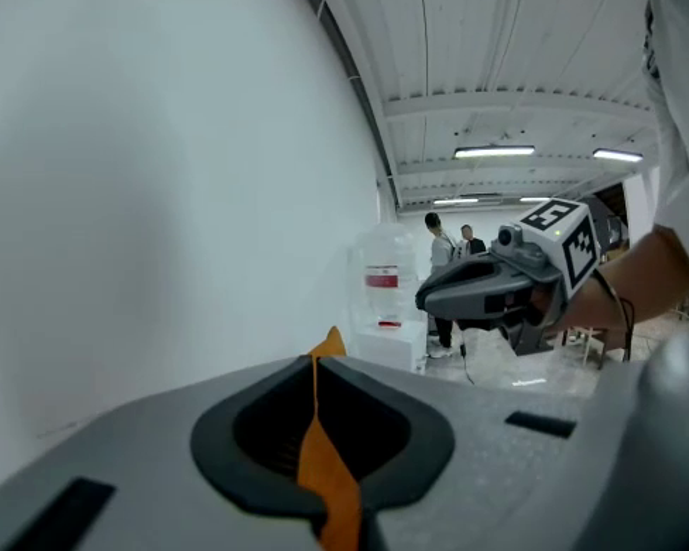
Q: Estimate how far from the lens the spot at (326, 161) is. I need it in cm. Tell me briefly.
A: Measured from the camera, the spot at (326, 161) is 93.1 centimetres away.
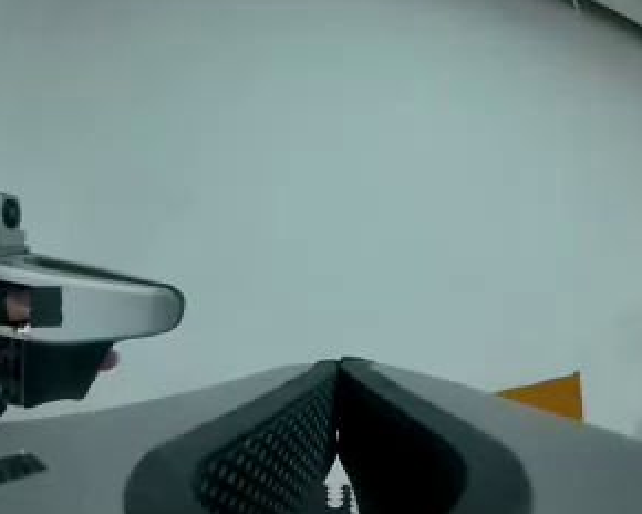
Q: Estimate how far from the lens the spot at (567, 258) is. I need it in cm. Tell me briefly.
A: Measured from the camera, the spot at (567, 258) is 109.3 centimetres away.
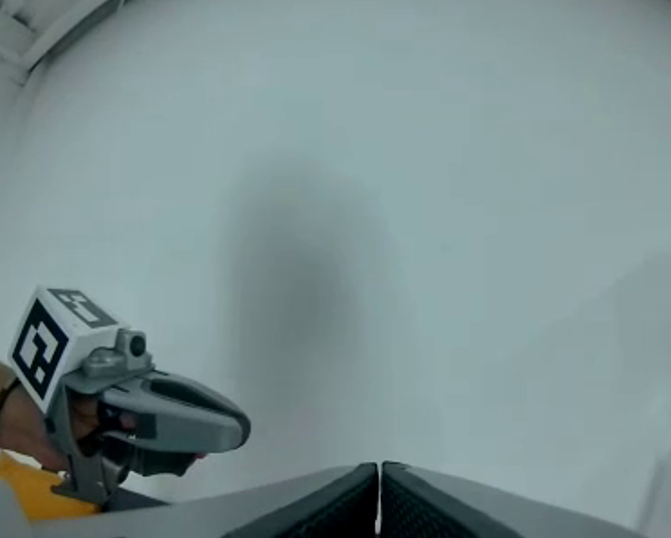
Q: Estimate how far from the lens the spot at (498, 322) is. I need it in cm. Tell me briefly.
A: Measured from the camera, the spot at (498, 322) is 46.2 centimetres away.
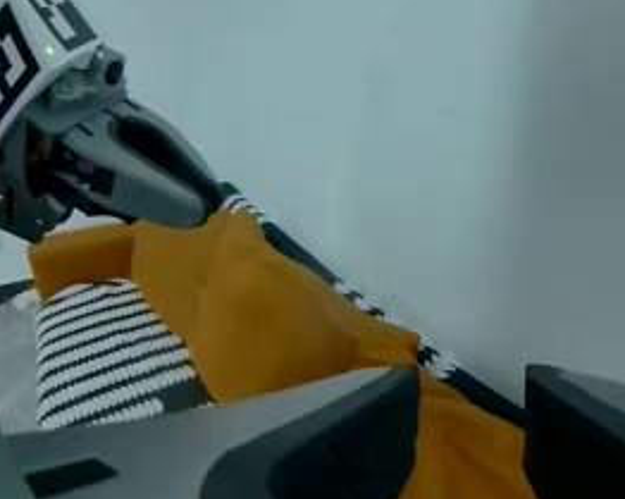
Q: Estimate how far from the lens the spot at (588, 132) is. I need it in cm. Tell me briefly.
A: Measured from the camera, the spot at (588, 132) is 28.2 centimetres away.
